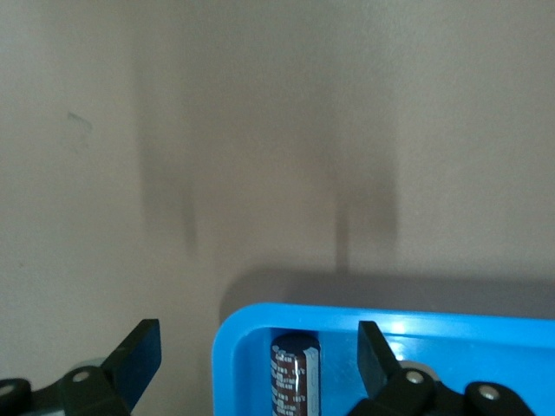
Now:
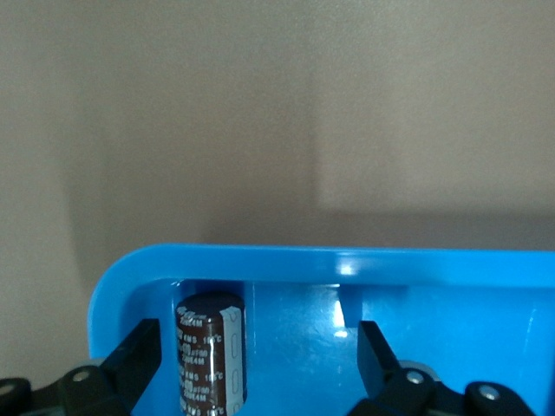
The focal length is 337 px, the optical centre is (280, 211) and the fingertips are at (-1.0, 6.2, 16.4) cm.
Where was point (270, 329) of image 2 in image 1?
[337, 365]
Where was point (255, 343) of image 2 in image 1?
[327, 375]
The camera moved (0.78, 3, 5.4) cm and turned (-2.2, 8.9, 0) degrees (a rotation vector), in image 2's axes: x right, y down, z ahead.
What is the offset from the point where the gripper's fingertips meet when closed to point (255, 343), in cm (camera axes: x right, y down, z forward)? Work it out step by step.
Match in image 1: (327, 375)
Lens distortion: small
With the camera's turn undone = (327, 375) rotated by (2.2, -8.9, 0) degrees = (274, 358)
Parallax in x = 274 - 255 = 19 px
Pixels from centre = 274 - 280 = -6 px
Depth = (focal length × move right - pixels from centre × move ahead) / parallax = (337 × 0.78 - (-6) × 5.4) / 19 = (262.86 - (-32.4)) / 19 = 295.26 / 19 = 15.5 cm
Right of the camera = (x - centre x) × depth / focal length = (255 - 280) × 15.5 / 337 = -1.1 cm
Down from the camera = (y - centre y) × depth / focal length = (343 - 211) × 15.5 / 337 = 6.1 cm
From the fingertips = (right, down, depth) - fingertips = (-1.1, 6.1, 15.5) - (-1.0, 6.2, 16.4) = (-0.1, -0.1, -0.9) cm
Between the fingers? yes
